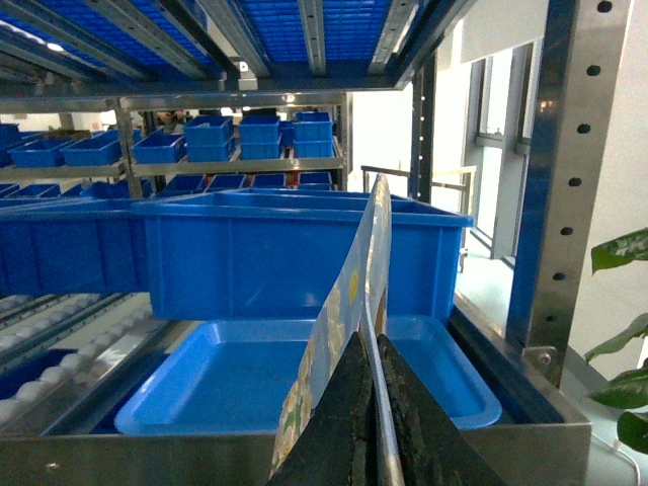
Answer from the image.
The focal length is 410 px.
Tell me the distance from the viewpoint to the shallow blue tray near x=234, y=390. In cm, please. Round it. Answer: Approximately 44 centimetres
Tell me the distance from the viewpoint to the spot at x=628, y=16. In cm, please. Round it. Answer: Approximately 35 centimetres
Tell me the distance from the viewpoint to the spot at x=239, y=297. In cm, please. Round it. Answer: Approximately 56 centimetres
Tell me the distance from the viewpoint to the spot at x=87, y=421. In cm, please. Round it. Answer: Approximately 41 centimetres
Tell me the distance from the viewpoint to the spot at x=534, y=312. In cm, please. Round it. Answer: Approximately 43 centimetres
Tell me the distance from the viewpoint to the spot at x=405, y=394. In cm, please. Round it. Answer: Approximately 8 centimetres
